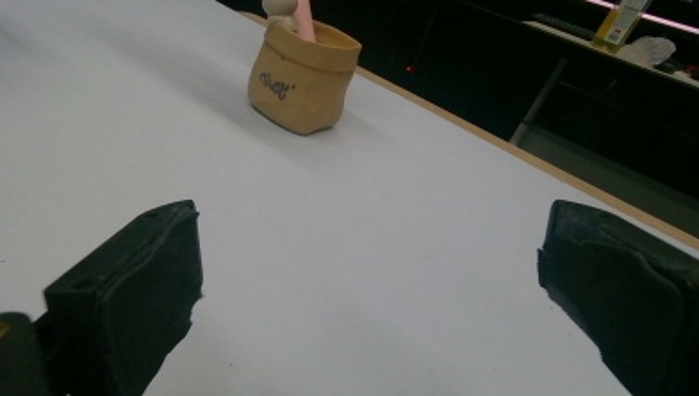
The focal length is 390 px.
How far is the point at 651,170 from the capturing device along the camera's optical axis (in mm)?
1449

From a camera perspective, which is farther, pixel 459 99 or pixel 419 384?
pixel 459 99

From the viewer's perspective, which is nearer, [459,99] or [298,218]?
[298,218]

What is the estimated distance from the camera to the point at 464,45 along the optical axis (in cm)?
168.3

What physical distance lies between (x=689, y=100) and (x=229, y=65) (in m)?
1.019

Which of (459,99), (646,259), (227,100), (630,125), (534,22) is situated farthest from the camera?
(459,99)

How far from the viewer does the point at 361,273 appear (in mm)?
213

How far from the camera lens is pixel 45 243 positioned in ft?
0.555

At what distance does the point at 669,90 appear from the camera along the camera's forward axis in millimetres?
902

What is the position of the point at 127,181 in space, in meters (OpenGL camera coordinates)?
(-0.128, 0.010, -0.218)

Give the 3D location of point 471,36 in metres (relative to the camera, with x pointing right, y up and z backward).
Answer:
(0.522, 0.691, -1.655)

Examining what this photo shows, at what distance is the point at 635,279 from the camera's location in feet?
0.217

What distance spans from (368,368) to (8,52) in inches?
14.11

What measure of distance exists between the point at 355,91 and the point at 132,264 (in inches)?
16.49

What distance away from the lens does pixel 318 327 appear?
0.178m

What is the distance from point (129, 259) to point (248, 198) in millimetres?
176

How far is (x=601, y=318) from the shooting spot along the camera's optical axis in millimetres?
74

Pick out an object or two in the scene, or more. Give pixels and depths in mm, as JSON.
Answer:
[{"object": "bottle", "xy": [617, 16], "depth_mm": 1068}, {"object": "pot", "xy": [302, 75], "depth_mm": 296}]
